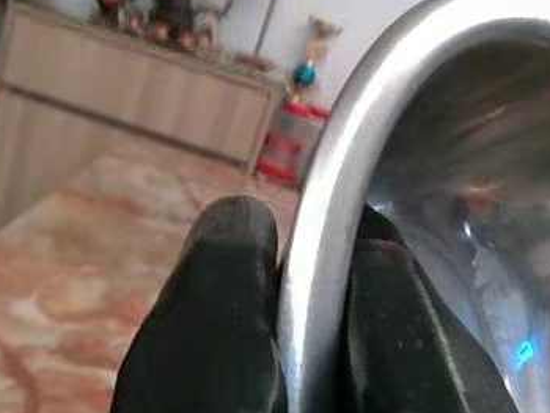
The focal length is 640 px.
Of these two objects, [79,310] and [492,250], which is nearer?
[492,250]

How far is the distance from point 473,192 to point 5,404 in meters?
0.347

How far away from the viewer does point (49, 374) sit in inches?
17.14

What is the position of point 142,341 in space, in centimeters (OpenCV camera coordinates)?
(-1.3, 1.4, 6.4)

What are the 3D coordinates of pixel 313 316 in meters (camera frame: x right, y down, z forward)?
(0.004, 0.012, 0.068)

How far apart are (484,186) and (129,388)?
4.17 inches

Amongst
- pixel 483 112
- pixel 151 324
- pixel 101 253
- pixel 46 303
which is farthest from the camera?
pixel 101 253

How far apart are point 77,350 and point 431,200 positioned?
0.390 meters

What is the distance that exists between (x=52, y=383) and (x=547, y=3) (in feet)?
1.334

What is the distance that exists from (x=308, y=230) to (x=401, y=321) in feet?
0.045

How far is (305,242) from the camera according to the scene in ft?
0.233

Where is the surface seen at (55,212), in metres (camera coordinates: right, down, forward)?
(-0.248, 0.008, 0.714)

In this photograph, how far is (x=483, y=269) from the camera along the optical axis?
0.504 ft

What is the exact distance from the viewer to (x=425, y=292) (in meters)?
0.071

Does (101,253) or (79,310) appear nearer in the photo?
(79,310)

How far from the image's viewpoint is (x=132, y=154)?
1.038 m

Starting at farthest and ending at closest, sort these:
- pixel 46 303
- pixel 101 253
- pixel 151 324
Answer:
pixel 101 253, pixel 46 303, pixel 151 324

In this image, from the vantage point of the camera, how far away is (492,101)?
0.125m

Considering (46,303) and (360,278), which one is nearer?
(360,278)

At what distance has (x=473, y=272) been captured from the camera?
15.3 cm

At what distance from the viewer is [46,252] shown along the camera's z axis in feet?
1.988

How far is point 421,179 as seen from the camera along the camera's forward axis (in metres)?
0.141
